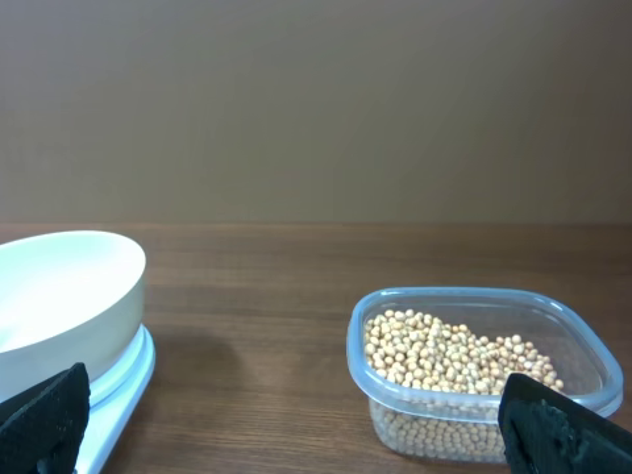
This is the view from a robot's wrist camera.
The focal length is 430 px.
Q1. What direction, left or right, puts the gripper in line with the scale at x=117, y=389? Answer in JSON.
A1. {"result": "left"}

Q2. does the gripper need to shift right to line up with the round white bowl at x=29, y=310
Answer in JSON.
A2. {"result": false}

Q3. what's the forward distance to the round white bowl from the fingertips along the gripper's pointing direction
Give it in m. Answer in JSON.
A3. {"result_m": 0.235}

